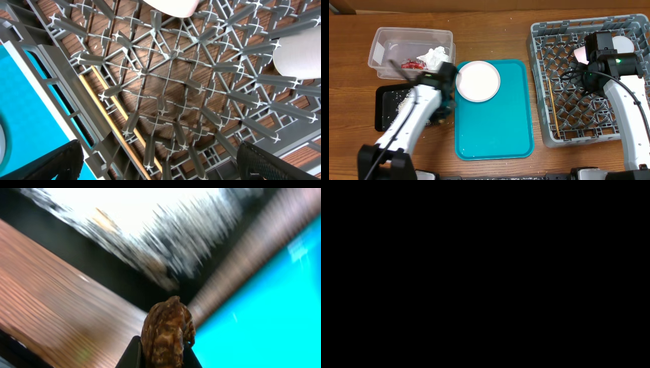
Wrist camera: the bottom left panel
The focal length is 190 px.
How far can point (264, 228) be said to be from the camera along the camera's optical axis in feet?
0.50

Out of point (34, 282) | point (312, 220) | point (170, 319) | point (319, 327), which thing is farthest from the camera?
point (34, 282)

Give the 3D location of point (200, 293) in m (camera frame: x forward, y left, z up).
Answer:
(0.180, -0.038, -0.014)

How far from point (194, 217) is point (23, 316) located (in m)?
0.24

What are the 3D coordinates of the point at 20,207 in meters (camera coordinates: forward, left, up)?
(0.183, 0.137, 0.070)

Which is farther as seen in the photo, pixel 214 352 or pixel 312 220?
pixel 214 352

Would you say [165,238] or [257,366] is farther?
[257,366]

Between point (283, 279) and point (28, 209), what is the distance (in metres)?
0.24

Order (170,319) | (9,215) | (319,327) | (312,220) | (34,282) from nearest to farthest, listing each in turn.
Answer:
(170,319) → (312,220) → (319,327) → (9,215) → (34,282)

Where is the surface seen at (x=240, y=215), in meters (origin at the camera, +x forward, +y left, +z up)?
(0.150, -0.063, 0.049)

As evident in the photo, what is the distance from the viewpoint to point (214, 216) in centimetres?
15.4

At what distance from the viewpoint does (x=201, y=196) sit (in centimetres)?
15.0

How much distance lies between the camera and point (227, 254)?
0.16 m

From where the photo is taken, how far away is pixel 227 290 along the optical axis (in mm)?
175

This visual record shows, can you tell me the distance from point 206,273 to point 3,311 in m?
0.26

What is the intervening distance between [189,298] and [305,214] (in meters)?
0.12

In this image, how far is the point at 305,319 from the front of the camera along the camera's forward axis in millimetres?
168

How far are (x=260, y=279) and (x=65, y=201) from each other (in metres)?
0.19

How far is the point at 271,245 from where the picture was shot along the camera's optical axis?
0.510 ft

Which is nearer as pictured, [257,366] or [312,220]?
[312,220]

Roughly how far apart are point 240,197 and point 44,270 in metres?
0.20

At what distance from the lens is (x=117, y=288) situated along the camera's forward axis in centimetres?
19.5

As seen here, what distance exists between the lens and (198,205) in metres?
0.15
